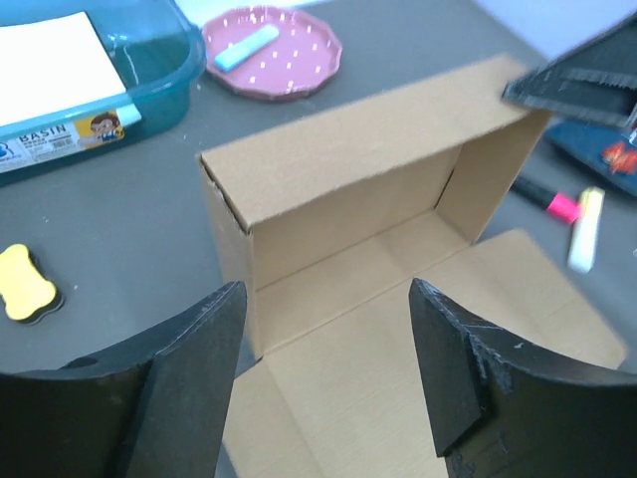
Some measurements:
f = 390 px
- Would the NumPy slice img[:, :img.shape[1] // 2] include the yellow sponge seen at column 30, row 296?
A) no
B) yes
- B
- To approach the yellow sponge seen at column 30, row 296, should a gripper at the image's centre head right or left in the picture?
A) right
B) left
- B
